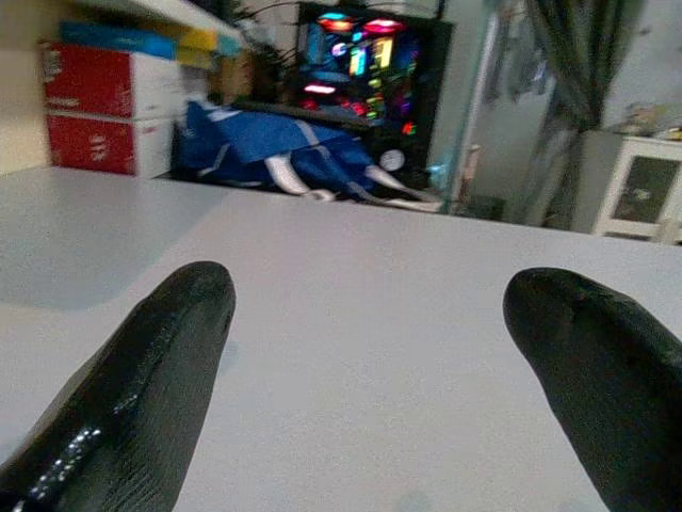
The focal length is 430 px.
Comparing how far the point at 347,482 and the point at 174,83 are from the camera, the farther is the point at 174,83.
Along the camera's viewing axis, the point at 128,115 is 732 mm out.
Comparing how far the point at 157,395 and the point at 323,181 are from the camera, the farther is the point at 323,181.
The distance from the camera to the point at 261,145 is 825 mm.
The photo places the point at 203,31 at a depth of 846 mm.
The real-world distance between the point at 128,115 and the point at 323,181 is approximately 366 mm.
